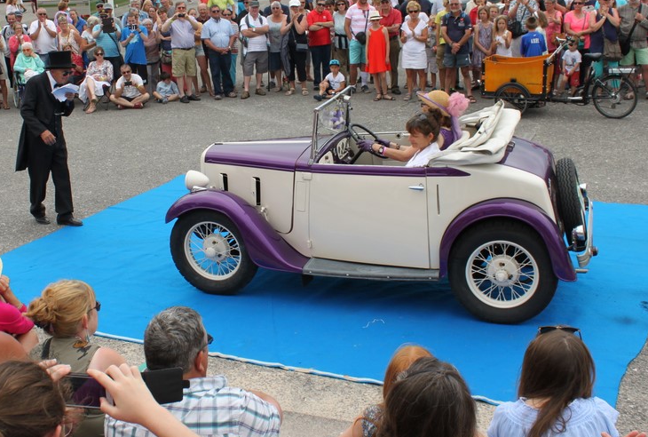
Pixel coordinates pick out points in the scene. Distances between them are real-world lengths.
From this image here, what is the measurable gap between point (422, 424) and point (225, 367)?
3185 millimetres

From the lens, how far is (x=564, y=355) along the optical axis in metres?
3.32

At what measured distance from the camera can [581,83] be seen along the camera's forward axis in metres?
13.0

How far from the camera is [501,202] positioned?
594 cm

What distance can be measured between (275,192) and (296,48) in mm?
8588

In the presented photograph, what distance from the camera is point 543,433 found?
3307mm

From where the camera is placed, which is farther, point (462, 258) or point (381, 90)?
point (381, 90)

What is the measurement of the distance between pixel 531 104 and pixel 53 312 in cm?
967

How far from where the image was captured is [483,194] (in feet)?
19.7

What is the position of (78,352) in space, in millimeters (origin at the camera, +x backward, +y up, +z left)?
(-4178, -678, 1242)

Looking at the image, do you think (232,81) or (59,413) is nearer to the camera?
(59,413)

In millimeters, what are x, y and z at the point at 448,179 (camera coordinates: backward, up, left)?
(-6040, 279, -882)

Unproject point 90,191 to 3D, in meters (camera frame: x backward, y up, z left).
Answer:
(-9.85, 0.32, 2.82)

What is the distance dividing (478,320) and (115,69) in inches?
434

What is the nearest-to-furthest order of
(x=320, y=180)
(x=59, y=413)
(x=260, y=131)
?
(x=59, y=413) < (x=320, y=180) < (x=260, y=131)

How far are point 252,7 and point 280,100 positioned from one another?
1.83 m

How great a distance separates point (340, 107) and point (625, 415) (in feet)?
10.6

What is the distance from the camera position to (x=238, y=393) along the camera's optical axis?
3152 mm

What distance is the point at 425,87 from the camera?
47.3 feet

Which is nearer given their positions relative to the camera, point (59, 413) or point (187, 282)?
point (59, 413)

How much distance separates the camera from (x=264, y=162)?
6.62m

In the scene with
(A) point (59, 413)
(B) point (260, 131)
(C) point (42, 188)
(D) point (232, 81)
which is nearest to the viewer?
(A) point (59, 413)

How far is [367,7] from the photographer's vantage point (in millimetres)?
14336
